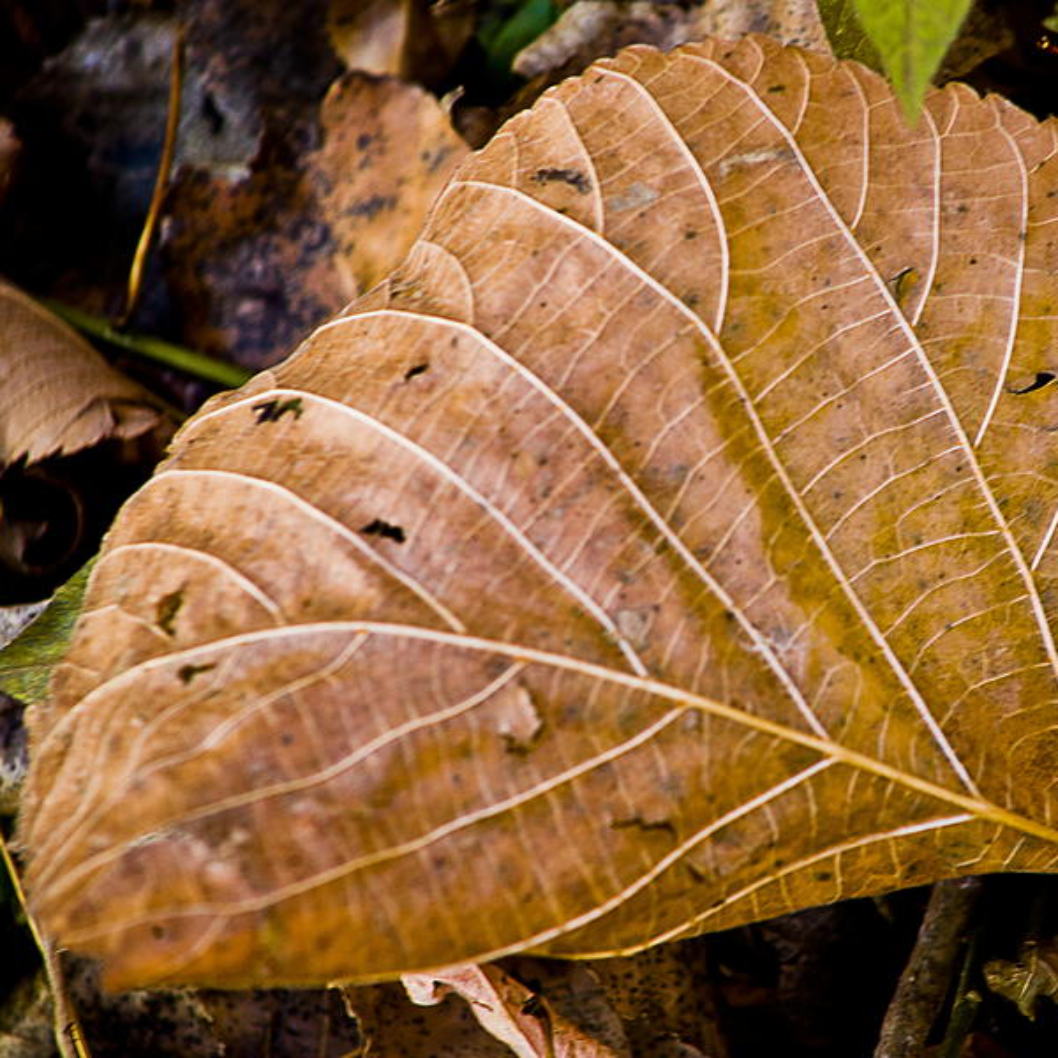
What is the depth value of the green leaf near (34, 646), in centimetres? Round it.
roughly 13 cm
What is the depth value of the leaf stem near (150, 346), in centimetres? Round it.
roughly 15 cm
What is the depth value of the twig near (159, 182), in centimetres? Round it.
roughly 16 cm
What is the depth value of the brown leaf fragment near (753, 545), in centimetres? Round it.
roughly 11 cm
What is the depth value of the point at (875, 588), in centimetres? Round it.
roughly 11 cm
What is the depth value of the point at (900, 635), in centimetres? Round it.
roughly 11 cm
